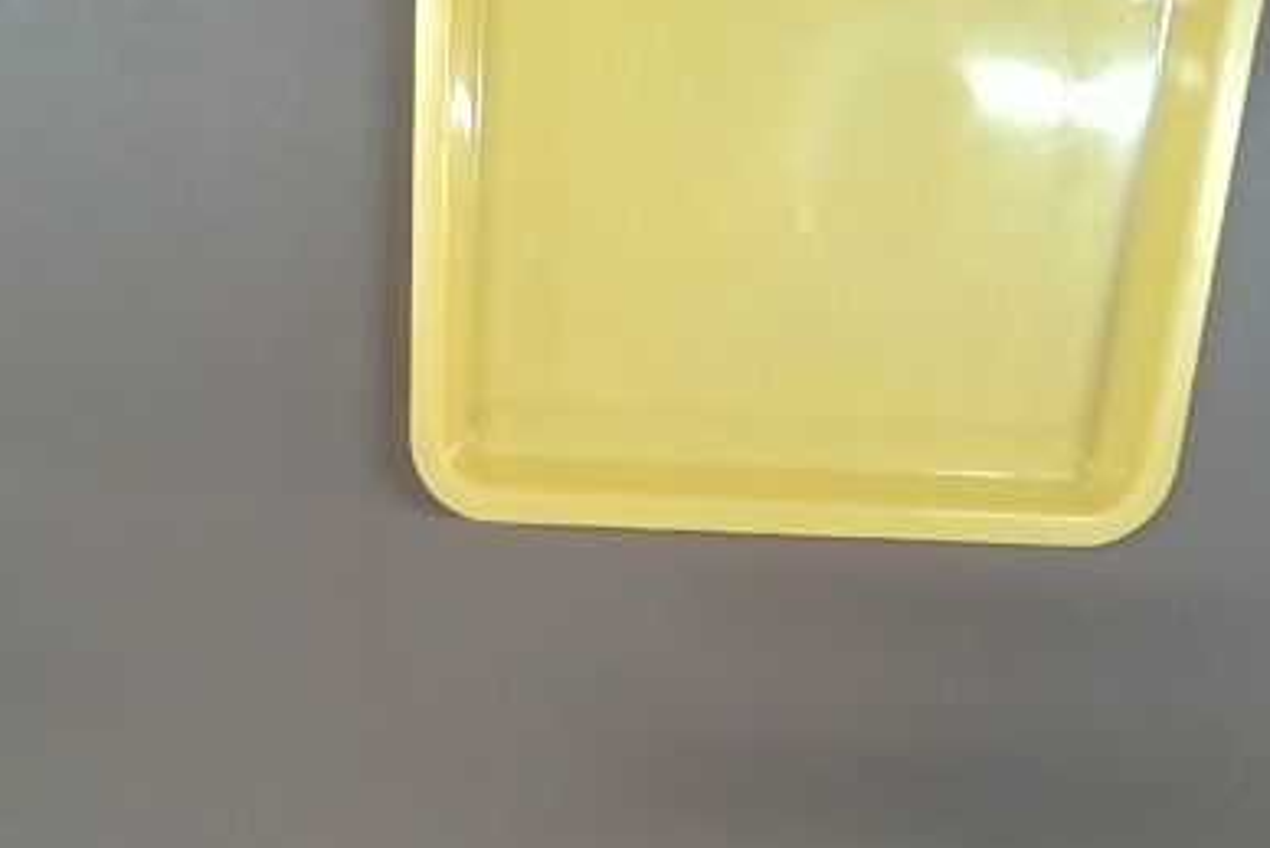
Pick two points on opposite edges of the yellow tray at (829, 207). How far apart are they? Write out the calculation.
Actual span ≈ 33.7 cm
Opposite edges: (413, 182), (1220, 217)
Apparent span = sqrt((1220 - 413)^2 + (217 - 182)^2) = 808 px
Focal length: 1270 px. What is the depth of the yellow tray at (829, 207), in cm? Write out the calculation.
Depth = focal length * actual span / apparent span = 1270 * 33.7 / 808 = 53.0 cm
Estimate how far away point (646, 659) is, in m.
0.603
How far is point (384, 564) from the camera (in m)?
0.592
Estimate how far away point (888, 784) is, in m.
0.619
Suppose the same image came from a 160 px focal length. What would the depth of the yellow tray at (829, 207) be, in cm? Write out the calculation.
Depth = focal length * actual span / apparent span = 160 * 33.7 / 808 = 6.7 cm
